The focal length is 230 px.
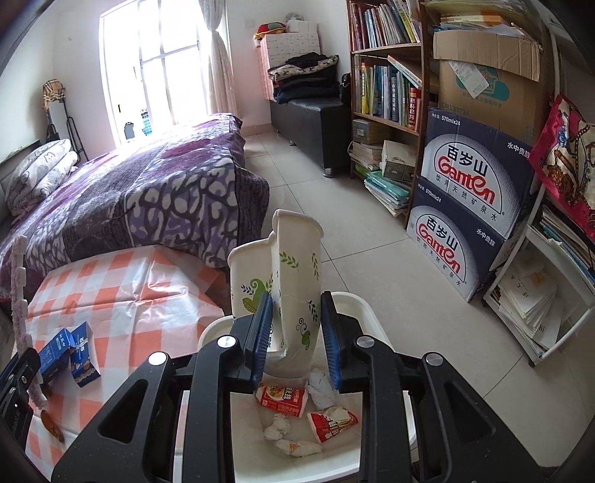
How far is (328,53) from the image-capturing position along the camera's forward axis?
1.372 meters

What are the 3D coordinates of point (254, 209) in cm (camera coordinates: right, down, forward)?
(-10.4, -8.0, 54.3)

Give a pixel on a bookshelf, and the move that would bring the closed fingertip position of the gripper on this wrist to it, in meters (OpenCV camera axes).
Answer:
(386, 82), offset (0.351, -0.675, 0.569)

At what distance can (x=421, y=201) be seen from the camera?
0.664m

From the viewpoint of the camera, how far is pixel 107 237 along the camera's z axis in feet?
1.378

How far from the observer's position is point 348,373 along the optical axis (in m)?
0.065

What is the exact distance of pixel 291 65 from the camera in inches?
52.17

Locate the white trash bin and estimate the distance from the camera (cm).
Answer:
[357, 308], 29.0 cm

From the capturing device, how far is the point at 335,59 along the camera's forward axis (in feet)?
4.217

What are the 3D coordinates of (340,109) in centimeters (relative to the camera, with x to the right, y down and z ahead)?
(20.1, -63.3, 94.2)

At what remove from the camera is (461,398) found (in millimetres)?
43

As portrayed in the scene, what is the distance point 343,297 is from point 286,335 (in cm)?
20.6

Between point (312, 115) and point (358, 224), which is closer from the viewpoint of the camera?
point (358, 224)

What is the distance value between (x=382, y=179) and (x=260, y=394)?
2.668 ft

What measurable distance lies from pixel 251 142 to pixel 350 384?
2.170 m

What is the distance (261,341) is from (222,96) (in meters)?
2.414

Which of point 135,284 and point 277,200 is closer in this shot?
point 135,284

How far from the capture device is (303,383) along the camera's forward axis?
1.321 ft
